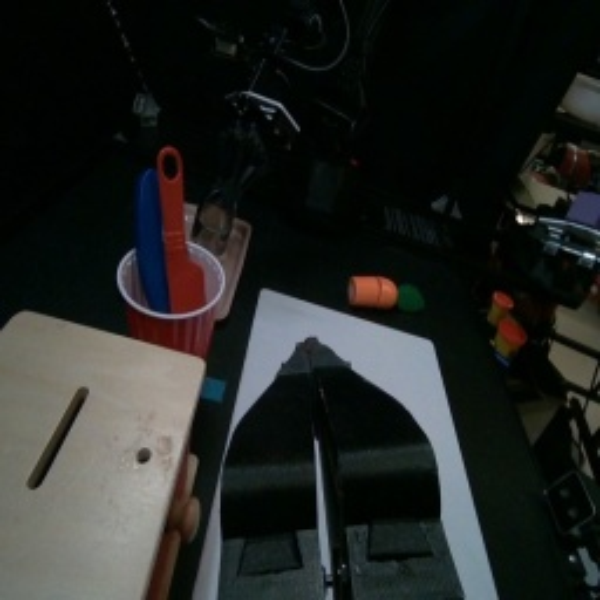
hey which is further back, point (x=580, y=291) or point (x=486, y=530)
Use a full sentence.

From the camera's viewpoint, the farther of point (x=580, y=291) and point (x=486, y=530) is point (x=580, y=291).

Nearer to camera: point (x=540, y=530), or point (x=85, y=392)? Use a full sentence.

In the depth comparison of point (x=540, y=530) and point (x=85, y=392), the closer one is point (x=85, y=392).

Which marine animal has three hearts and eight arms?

Octopus

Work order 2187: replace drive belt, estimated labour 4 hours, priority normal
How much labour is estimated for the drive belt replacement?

4 hours

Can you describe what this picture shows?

A black gripper reaches over a white sheet on a dark table, with a cup of utensils, a wooden box and a small orange and green object nearby.

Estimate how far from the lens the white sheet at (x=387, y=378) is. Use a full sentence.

Seen from the camera, the white sheet at (x=387, y=378) lies at a depth of 48.9 centimeters.

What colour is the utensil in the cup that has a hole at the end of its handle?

Red

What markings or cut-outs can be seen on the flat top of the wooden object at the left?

A long slot and a small round hole

